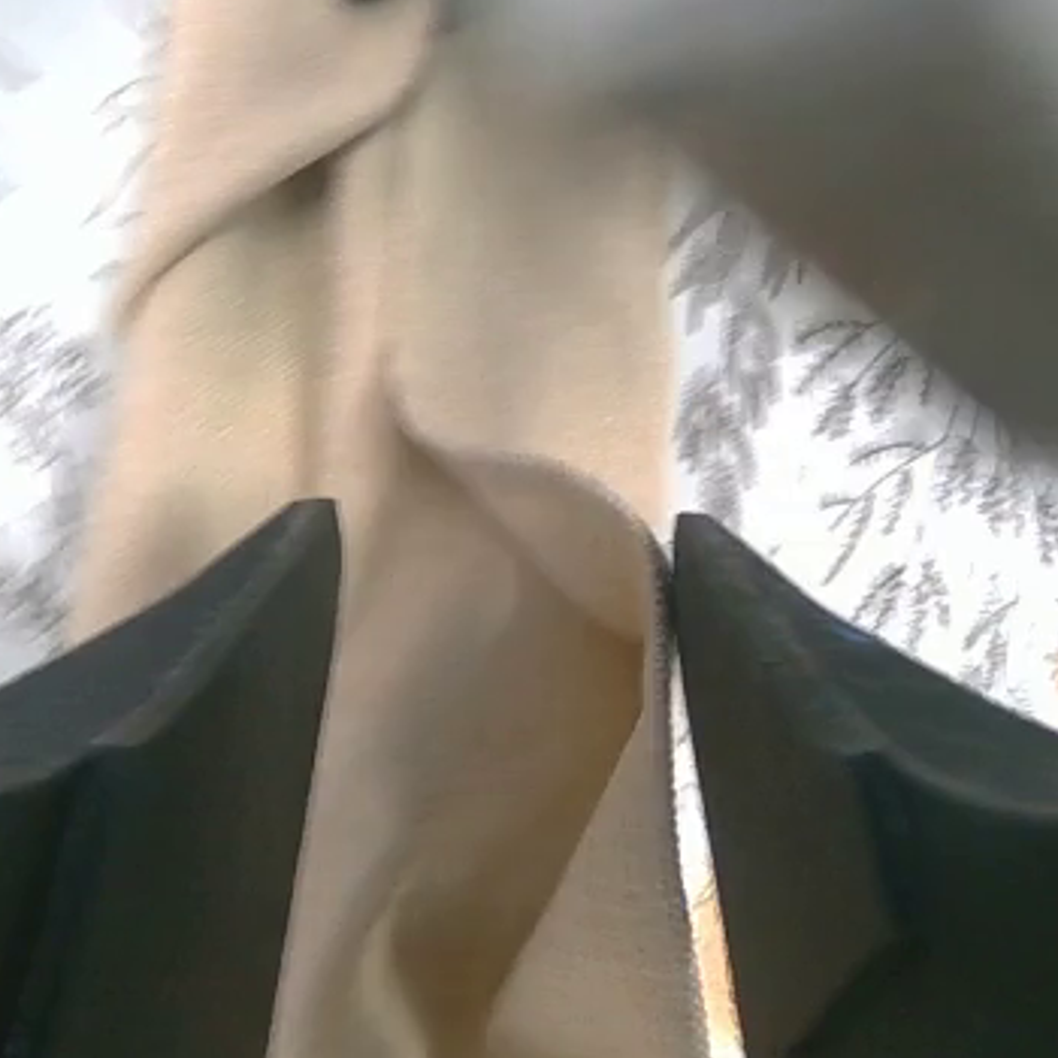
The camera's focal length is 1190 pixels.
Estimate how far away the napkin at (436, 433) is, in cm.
20.2
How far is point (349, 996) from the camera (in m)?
0.173
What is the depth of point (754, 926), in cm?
9.7
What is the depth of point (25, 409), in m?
0.166
